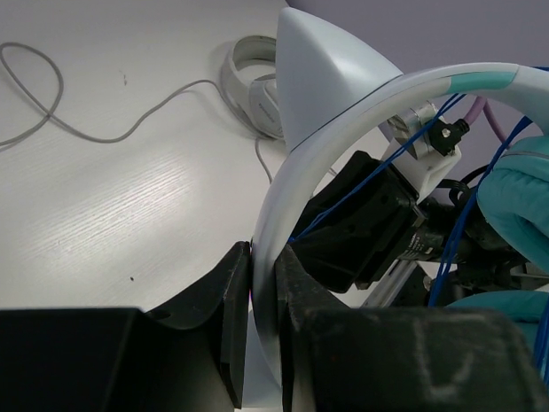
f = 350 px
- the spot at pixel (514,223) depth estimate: 148 mm
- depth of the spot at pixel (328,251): 275 mm
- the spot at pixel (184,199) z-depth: 496 mm
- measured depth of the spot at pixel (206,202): 511 mm
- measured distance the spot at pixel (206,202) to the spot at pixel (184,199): 33 mm
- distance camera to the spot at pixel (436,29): 631 mm
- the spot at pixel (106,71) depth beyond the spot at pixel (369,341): 477 mm
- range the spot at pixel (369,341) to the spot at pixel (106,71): 580 mm
